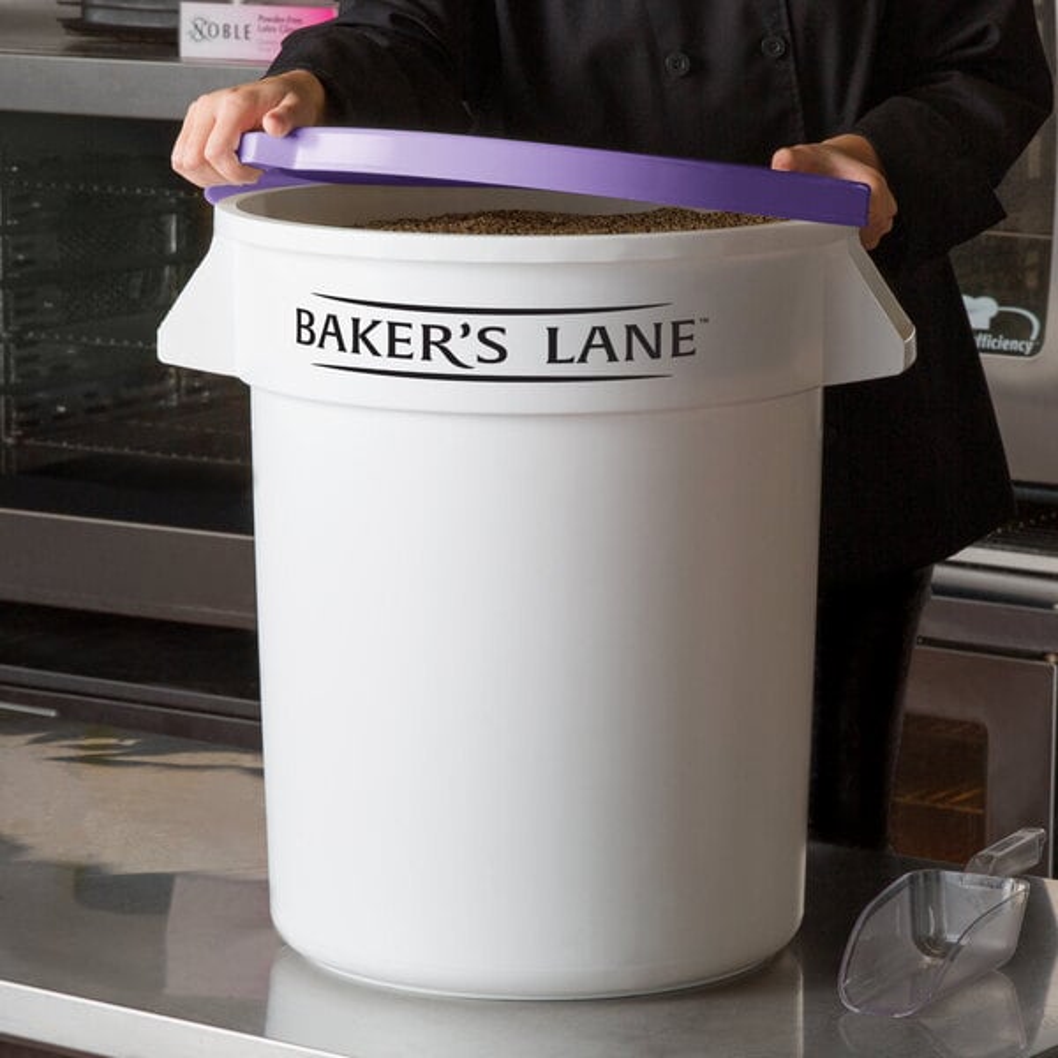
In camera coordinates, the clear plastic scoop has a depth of 2.32 m.
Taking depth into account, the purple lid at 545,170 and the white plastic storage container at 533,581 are 0.28 m apart.
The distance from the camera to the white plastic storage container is 2.13 m.
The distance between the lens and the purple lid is 2.06 m.
